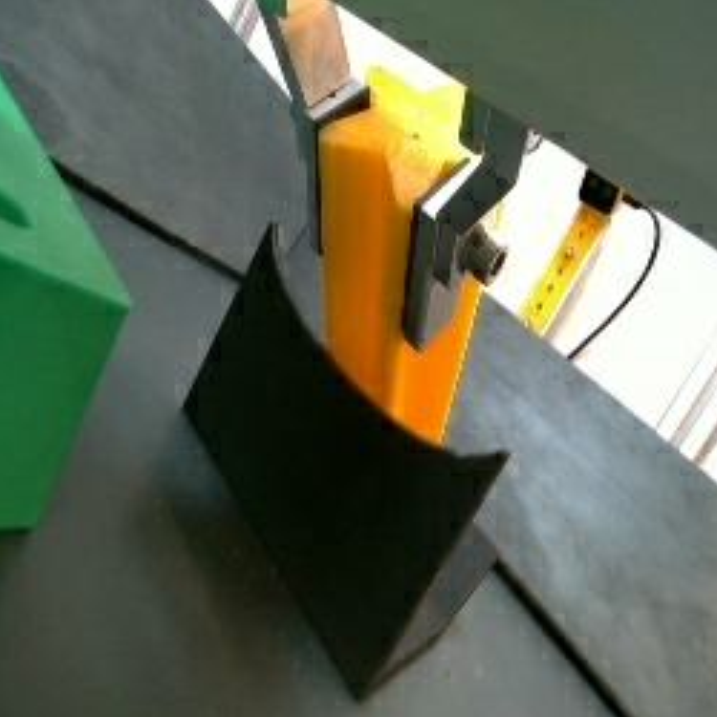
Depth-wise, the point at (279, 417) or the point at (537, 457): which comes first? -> The point at (279, 417).
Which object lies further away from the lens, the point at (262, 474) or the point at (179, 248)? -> The point at (179, 248).
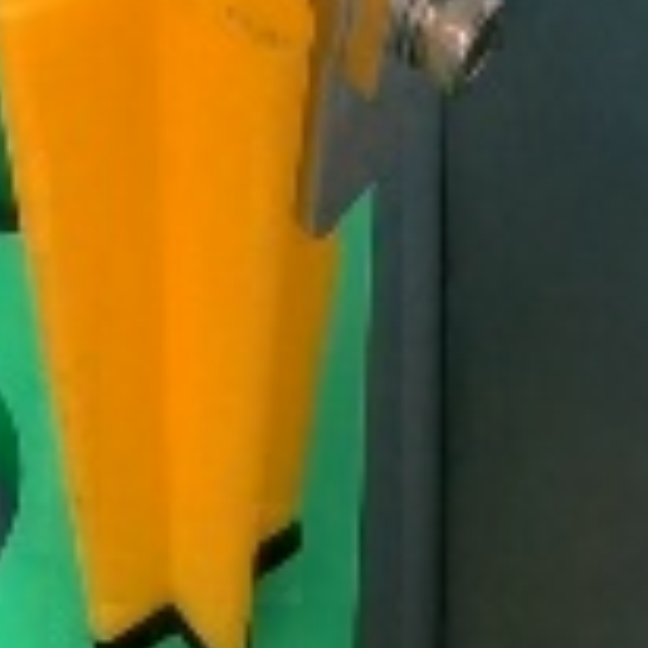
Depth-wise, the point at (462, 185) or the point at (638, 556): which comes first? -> The point at (638, 556).
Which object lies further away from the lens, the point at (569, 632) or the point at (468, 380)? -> The point at (468, 380).
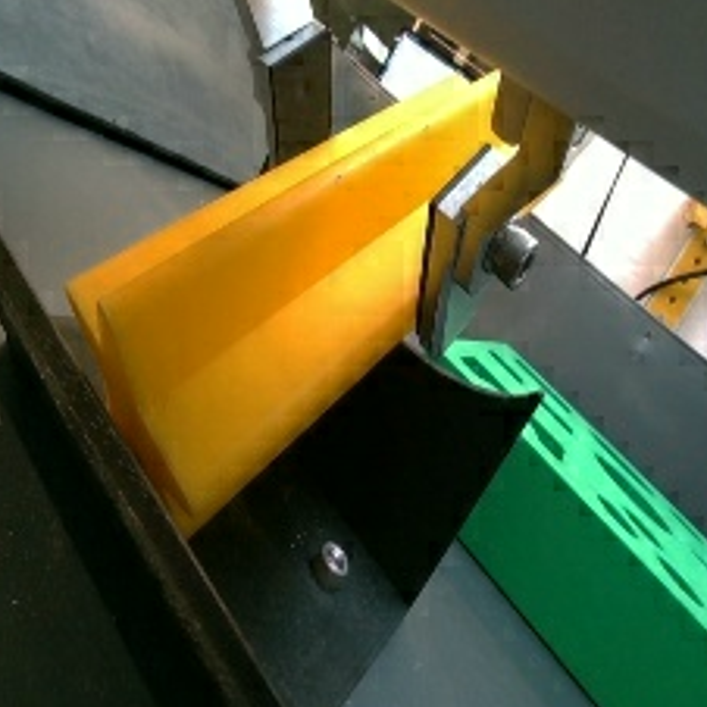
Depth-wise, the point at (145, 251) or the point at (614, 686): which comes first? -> The point at (145, 251).
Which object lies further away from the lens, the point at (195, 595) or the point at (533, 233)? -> The point at (533, 233).
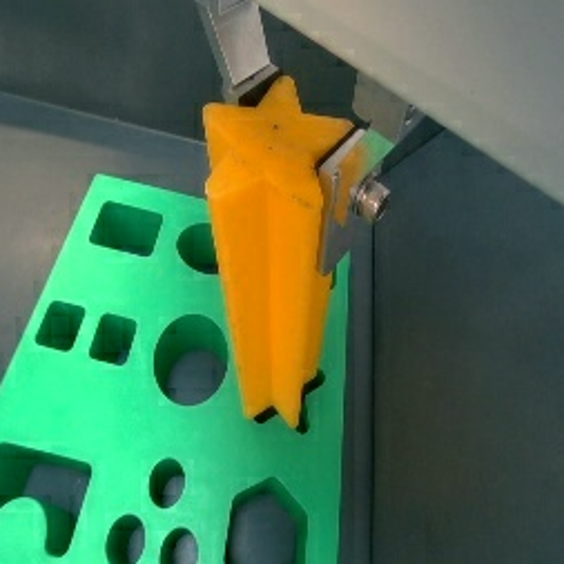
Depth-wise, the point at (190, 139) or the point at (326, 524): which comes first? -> The point at (326, 524).
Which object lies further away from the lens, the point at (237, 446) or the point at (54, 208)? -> The point at (54, 208).
